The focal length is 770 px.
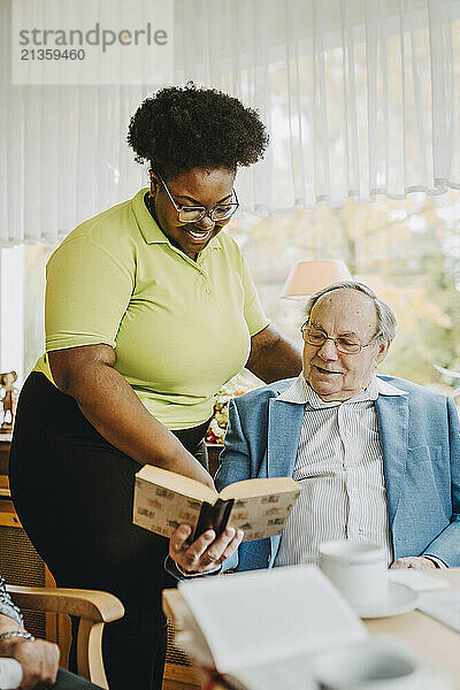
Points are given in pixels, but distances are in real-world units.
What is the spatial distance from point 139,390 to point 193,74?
1815 mm

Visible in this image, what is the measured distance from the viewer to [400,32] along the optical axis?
2646 mm

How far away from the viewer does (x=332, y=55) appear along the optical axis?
9.27ft

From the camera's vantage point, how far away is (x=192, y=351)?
5.38 ft

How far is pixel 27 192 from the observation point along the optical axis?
337 centimetres

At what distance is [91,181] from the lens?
3230mm

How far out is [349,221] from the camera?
156 inches

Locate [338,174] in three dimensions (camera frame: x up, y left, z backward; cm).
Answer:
(62, -39, -278)

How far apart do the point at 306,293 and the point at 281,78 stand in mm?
818

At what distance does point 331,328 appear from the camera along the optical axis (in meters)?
1.79

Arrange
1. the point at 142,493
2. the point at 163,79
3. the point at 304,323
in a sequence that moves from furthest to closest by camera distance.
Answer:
the point at 163,79 > the point at 304,323 > the point at 142,493

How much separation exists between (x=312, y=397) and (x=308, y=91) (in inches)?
57.6

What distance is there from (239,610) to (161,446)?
681 mm

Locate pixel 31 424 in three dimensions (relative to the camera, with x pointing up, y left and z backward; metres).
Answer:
(-0.17, 0.43, -1.65)

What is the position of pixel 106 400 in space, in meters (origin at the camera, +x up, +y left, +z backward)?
(-0.11, 0.24, -1.47)

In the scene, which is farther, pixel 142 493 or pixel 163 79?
pixel 163 79

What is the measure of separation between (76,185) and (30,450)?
186cm

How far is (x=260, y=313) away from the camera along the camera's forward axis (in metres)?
2.02

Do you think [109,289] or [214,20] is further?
[214,20]

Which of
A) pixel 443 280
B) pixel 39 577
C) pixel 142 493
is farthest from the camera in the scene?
pixel 443 280

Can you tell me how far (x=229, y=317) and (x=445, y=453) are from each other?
1.87 feet

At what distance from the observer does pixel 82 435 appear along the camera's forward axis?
63.5 inches

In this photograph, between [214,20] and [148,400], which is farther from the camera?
[214,20]
